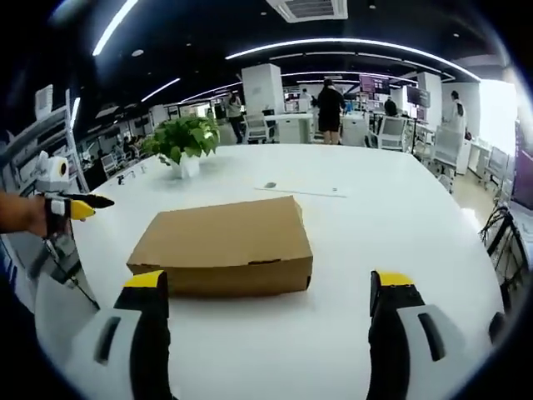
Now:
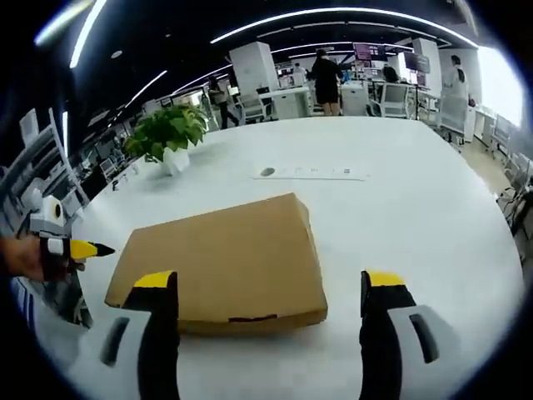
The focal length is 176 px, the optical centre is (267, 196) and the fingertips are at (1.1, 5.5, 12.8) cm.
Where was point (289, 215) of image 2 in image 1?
[287, 211]
